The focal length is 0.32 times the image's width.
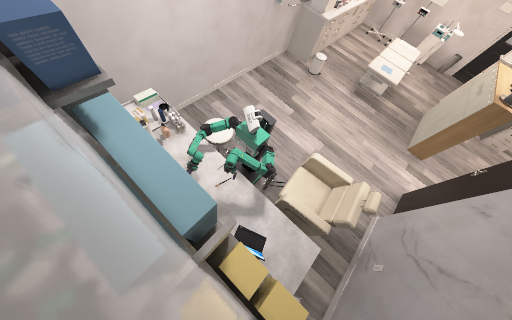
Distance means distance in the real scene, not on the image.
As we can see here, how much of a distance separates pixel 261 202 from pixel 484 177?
2476 millimetres

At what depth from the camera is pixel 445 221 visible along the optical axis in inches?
65.56

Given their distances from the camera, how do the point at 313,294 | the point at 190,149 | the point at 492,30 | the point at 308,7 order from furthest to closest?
the point at 492,30 → the point at 308,7 → the point at 313,294 → the point at 190,149

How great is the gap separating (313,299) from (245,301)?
1996 millimetres

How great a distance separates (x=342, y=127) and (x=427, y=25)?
460.3 cm

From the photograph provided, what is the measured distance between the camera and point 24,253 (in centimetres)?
6.3

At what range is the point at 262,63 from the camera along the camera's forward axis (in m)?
3.814

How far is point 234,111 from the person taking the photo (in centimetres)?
308.8

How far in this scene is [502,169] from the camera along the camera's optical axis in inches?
73.25

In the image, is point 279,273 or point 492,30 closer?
point 279,273

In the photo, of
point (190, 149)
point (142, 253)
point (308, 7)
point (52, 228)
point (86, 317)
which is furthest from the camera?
point (308, 7)

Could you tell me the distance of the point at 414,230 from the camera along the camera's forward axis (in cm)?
187.9

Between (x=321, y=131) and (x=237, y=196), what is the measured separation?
2.296 metres

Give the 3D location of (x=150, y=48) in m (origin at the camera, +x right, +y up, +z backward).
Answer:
(-1.134, 1.198, -1.926)

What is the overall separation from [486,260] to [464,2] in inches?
254.82

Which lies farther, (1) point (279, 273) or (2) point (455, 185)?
(2) point (455, 185)

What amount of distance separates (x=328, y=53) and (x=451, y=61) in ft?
11.502

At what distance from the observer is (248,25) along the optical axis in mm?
2775

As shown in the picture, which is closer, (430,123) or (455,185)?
(455,185)

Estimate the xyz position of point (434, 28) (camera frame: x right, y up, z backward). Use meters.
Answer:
(4.661, 3.434, -4.681)

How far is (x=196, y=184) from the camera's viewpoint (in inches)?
16.31

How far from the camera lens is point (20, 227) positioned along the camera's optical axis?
0.230 feet

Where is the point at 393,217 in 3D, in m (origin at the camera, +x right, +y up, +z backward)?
(1.769, -0.740, -2.306)
